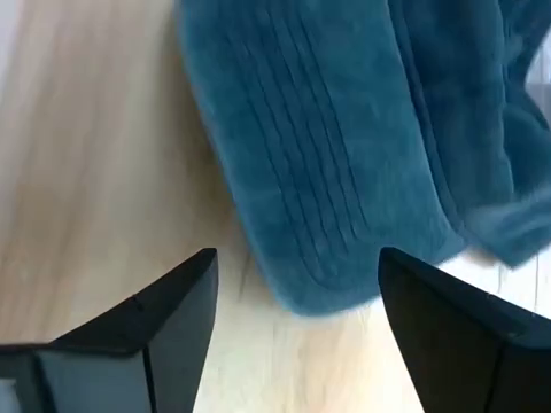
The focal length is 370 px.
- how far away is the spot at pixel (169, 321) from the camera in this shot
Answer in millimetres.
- 65 millimetres
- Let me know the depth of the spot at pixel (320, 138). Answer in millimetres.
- 132 millimetres
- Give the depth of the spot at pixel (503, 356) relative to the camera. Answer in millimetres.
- 60 millimetres
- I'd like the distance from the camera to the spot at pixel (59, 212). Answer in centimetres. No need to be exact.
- 11 centimetres
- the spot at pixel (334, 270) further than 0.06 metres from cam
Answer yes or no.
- yes
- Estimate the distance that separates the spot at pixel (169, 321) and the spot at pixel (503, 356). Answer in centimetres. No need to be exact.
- 6 centimetres
